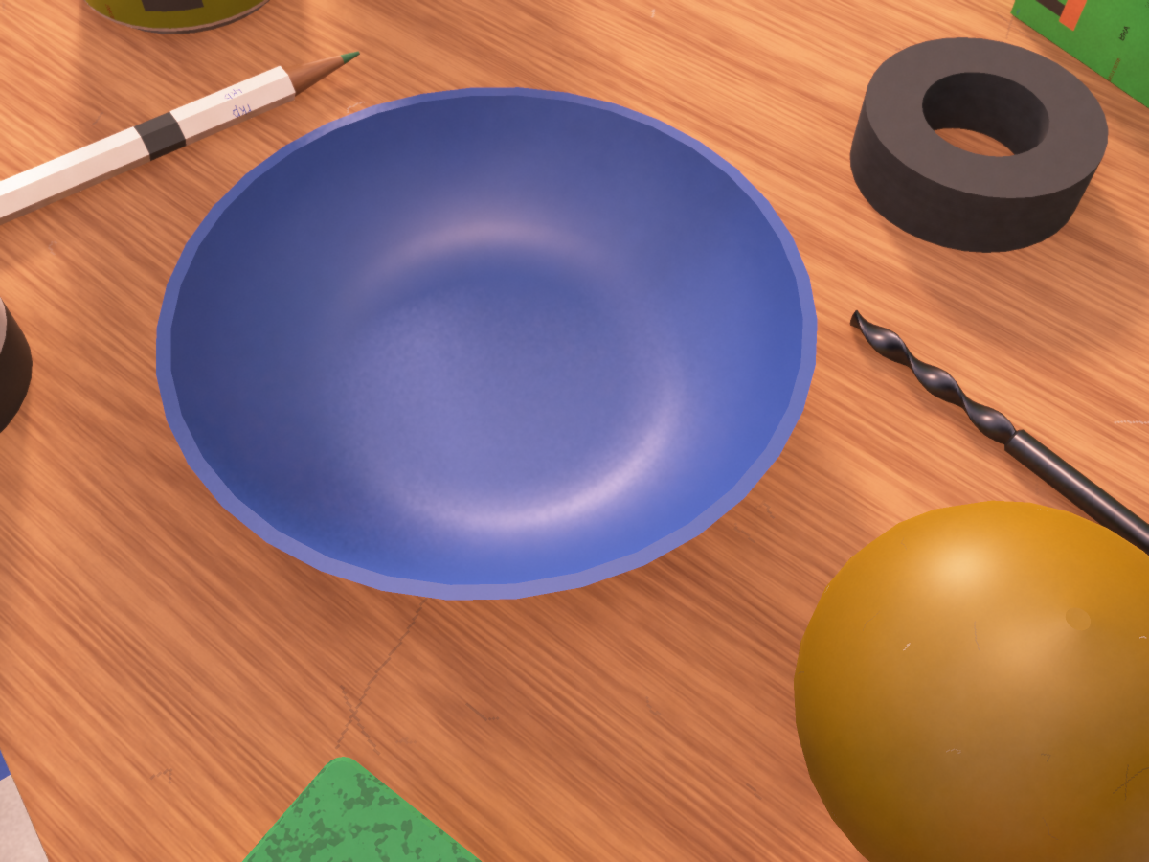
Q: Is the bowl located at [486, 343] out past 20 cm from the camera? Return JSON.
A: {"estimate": true}
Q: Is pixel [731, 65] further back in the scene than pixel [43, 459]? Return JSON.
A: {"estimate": true}
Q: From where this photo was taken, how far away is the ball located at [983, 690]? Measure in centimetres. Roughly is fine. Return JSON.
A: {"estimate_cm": 16}
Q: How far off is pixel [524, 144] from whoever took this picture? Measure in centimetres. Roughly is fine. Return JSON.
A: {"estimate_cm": 28}
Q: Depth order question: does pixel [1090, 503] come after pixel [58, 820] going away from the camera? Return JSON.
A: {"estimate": true}
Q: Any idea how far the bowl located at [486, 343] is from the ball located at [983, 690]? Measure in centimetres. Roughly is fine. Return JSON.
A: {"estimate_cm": 14}
